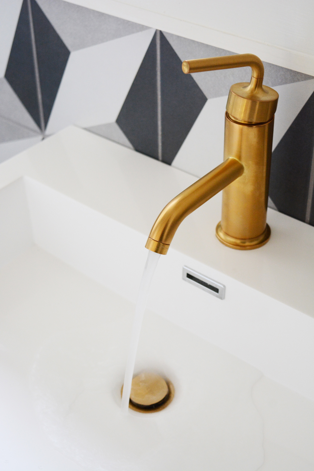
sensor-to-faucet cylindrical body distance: 0.761 m
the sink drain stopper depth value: 0.804 m
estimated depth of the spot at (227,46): 0.794 m
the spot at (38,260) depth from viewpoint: 0.947 m
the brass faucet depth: 0.743 m
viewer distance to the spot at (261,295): 0.759 m
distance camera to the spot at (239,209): 0.780 m
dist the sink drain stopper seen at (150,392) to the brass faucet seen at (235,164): 0.267 m
